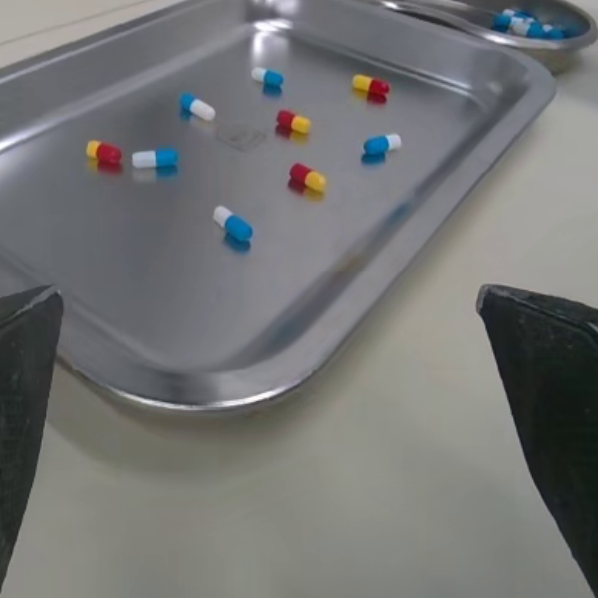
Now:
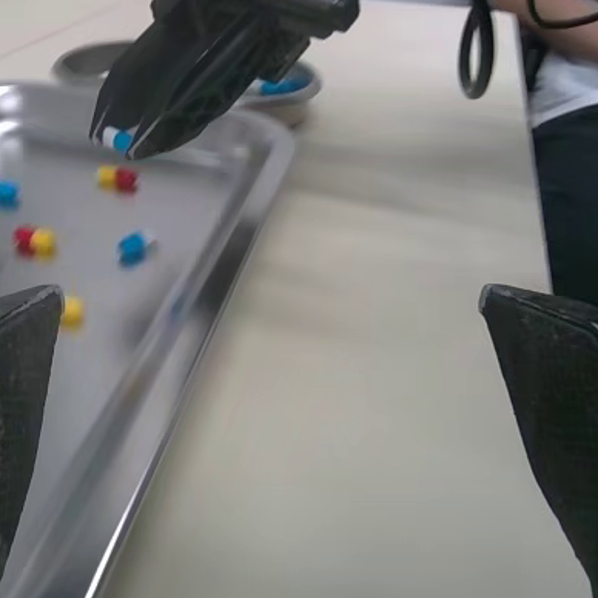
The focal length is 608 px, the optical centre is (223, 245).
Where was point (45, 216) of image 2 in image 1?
[303, 106]
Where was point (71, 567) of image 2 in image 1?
[307, 343]
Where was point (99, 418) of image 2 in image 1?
[328, 268]
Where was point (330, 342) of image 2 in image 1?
[538, 270]
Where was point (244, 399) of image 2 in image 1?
[448, 291]
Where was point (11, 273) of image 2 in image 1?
[270, 146]
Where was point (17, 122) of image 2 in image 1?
[288, 23]
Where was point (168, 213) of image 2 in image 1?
[412, 127]
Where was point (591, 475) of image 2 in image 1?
on the gripper
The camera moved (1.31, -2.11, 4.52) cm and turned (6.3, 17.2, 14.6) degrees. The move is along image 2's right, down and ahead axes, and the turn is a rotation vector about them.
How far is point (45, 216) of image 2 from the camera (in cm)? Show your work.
Match in image 1: (303, 106)
Lens distortion: small
Corrected for the turn = (303, 106) rotated by (-6.3, -17.2, -14.6) degrees = (92, 181)
Shift in x = 92 − 45 = 47 px
Pixels from centre = 92 − 223 = -131 px
Depth = (focal length × move right − pixels from centre × move ahead) ÷ shift = (608 × 1.31 − (-131) × 4.52) ÷ 47 = (796.48 − (-592.12)) ÷ 47 = 1388.6 ÷ 47 = 29.5 cm
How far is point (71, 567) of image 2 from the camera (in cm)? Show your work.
Match in image 1: (307, 343)
Lens distortion: small
Corrected for the turn = (307, 343) rotated by (-6.3, -17.2, -14.6) degrees = (156, 411)
Shift in y = 411 − 567 = -156 px
Pixels from centre = 411 − 245 = 166 px
Depth = (focal length × move down − pixels from centre × move ahead) ÷ shift = (608 × (-2.11) − 166 × 4.52) ÷ (-156) = (-1282.88 − 750.32) ÷ (-156) = -2033.2 ÷ (-156) = 13.0 cm
